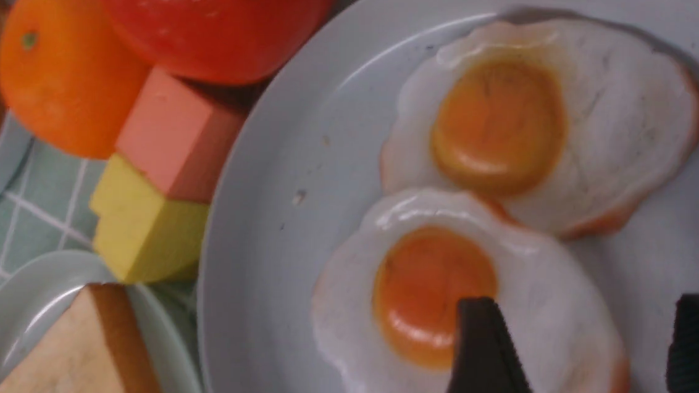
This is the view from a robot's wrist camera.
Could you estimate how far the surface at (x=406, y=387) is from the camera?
16.3cm
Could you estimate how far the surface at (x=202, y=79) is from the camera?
19.4cm
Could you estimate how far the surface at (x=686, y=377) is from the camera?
10.1cm
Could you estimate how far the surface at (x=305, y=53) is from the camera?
19.2cm
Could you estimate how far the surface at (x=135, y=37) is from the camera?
18.0cm
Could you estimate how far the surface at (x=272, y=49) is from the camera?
18.4cm
